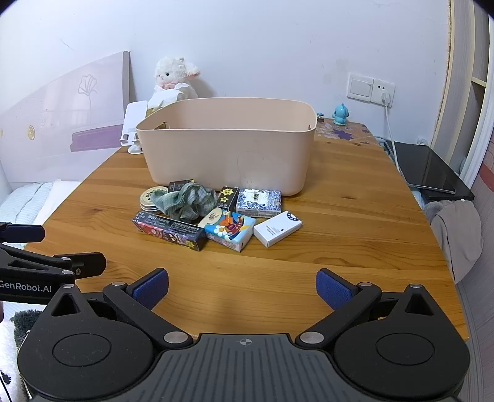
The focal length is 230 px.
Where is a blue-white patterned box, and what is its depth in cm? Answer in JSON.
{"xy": [258, 201], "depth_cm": 33.2}
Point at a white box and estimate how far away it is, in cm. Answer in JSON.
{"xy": [277, 228], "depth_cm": 29.9}
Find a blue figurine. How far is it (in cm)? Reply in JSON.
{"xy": [340, 113], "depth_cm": 63.4}
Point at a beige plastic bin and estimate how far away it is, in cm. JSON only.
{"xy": [228, 148], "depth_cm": 31.0}
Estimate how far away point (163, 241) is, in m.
0.30
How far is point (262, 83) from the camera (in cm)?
67.3
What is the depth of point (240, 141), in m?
0.30
